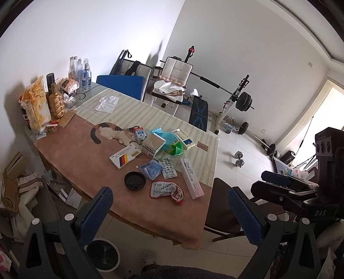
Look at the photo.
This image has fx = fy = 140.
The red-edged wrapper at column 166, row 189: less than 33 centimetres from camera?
no
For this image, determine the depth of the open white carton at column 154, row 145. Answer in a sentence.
I'd estimate 64.2 centimetres.
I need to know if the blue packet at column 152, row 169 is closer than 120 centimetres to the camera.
yes
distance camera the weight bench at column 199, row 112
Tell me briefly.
Close to 204.5 centimetres.
